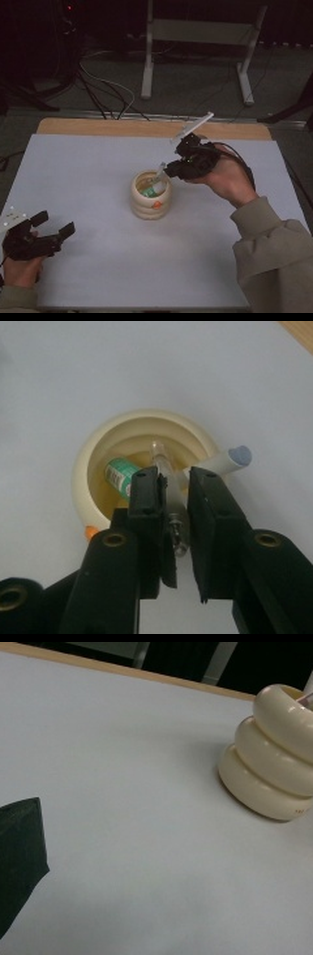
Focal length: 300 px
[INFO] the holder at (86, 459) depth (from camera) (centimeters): 19.2
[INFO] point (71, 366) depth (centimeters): 33.4
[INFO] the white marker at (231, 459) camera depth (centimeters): 16.0
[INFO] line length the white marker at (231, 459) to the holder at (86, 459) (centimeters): 9.0
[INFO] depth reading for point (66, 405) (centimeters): 31.6
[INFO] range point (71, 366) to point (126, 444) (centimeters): 16.0
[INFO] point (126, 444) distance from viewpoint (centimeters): 23.2
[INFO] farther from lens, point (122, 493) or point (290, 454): point (290, 454)
